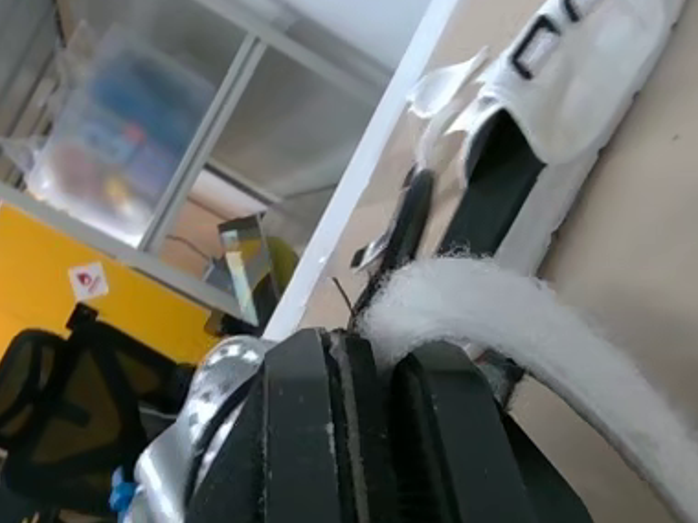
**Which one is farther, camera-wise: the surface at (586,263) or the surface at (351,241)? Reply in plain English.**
The surface at (351,241) is deeper.

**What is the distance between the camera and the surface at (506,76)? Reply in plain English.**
Depth: 0.353 meters.

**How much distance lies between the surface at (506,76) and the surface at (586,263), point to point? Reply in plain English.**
Somewhere around 0.097 meters.

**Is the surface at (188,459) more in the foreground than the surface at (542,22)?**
Yes

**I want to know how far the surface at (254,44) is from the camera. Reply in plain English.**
Maybe 1.278 meters.

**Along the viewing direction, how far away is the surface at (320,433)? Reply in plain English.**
About 0.067 meters from the camera.

